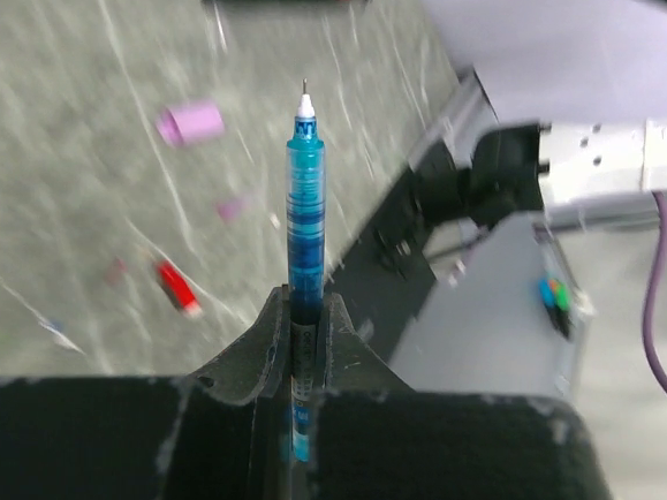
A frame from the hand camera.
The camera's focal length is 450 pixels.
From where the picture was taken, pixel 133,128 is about thirty centimetres away.
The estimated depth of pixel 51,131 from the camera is twenty-seven centimetres.
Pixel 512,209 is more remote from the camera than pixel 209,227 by ten centimetres.
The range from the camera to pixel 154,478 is three centimetres.
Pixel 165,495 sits three centimetres from the camera.
